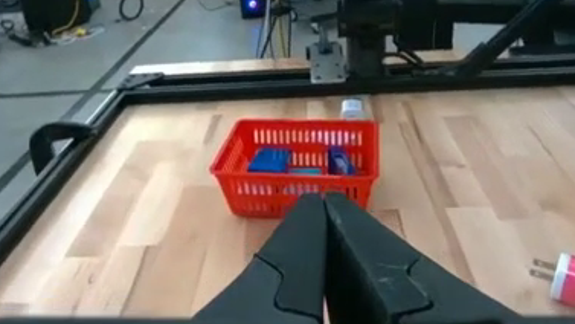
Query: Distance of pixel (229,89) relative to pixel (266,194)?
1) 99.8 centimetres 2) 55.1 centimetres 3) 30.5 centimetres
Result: 3
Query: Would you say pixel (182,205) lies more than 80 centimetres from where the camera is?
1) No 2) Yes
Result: 1
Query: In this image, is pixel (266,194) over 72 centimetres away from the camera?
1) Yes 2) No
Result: 2
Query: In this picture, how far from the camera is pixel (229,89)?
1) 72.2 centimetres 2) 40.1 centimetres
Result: 1
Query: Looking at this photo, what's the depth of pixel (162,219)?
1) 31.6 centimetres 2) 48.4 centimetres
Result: 2
